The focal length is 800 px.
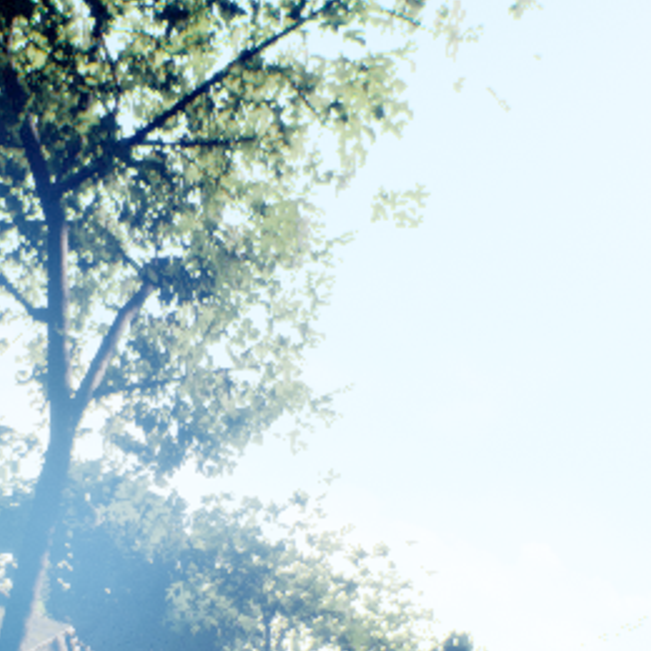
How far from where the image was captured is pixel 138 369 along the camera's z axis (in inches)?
729

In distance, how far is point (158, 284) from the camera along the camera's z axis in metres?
19.8

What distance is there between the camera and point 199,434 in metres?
18.2

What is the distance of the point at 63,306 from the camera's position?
1622cm

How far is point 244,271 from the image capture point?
2441 centimetres

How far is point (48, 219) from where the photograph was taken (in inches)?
657

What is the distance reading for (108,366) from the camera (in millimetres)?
16761

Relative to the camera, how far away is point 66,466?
49.9 feet

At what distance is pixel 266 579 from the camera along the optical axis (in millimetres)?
55954
